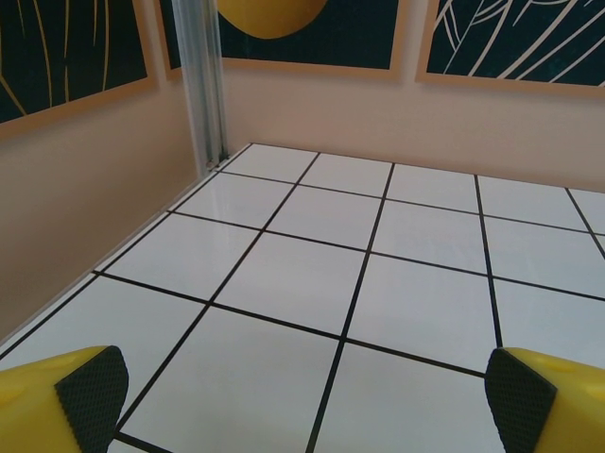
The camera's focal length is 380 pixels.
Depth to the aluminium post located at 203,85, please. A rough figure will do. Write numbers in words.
forty-seven centimetres
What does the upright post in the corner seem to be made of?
It seems to be made of a silvery metal, perhaps aluminium.
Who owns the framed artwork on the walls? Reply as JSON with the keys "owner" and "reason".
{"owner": null, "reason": "The photo doesn't show who owns the artwork."}
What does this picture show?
It shows an empty, glossy white tiled surface with dark grid lines, bordered by beige walls with dark framed art and a silvery corner post, with two yellow and black gripper fingers at the lower edges.
